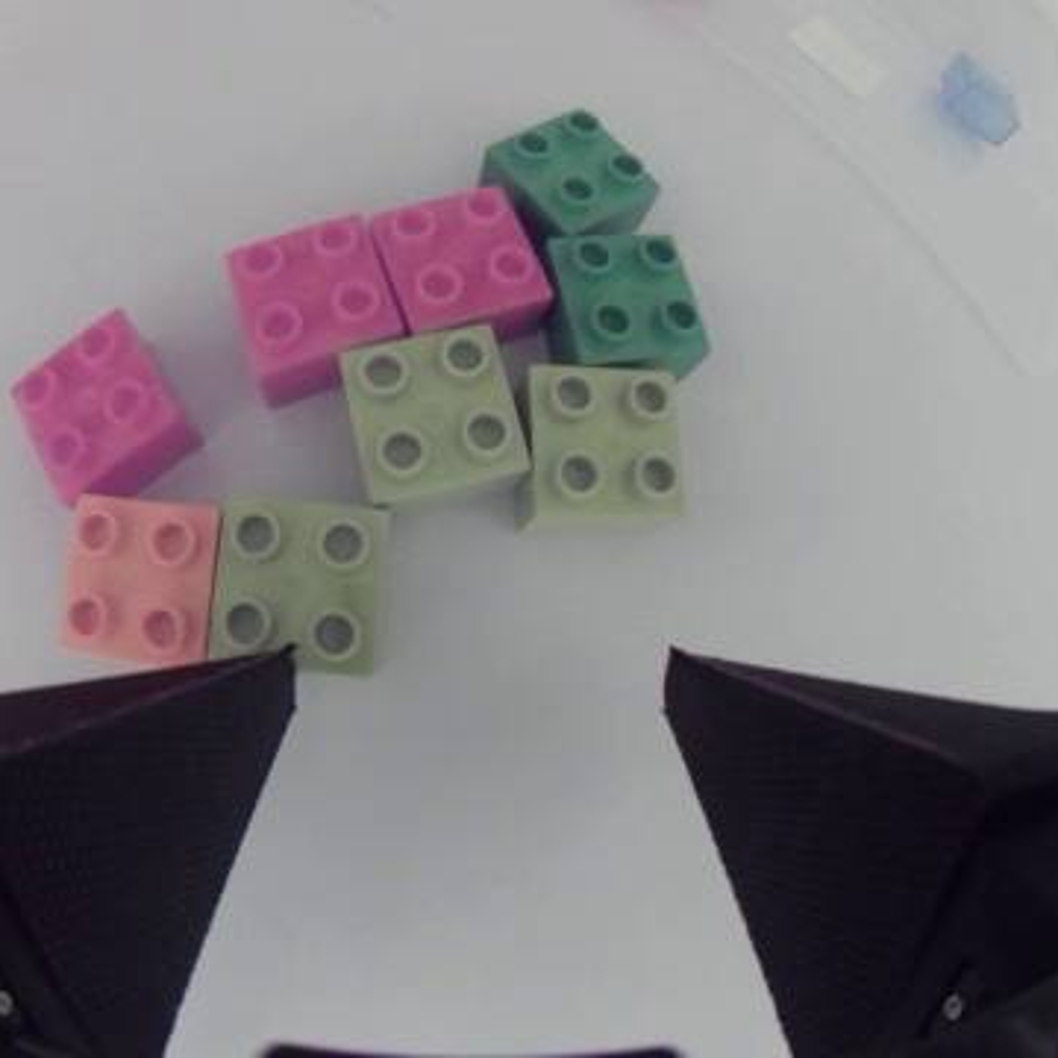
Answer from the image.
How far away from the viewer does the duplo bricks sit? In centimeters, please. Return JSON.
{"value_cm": 12.6}
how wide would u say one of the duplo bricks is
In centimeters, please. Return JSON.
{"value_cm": 3.1}
